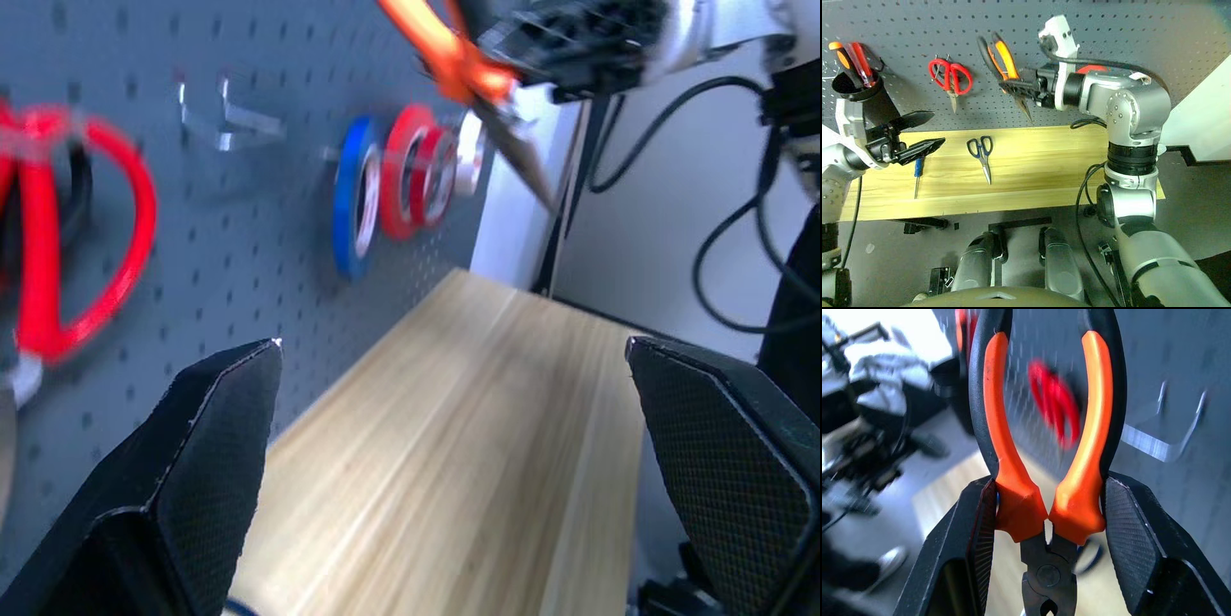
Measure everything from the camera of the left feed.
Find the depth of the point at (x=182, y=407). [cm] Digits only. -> 6.9
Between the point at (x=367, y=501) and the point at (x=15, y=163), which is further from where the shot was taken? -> point at (x=367, y=501)
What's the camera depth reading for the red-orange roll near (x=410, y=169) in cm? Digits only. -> 41.6
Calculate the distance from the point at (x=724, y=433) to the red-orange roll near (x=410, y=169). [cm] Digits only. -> 37.3
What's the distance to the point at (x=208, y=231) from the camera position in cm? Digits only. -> 26.2
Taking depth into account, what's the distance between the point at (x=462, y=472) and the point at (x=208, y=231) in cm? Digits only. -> 27.8
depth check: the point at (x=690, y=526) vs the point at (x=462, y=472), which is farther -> point at (x=462, y=472)
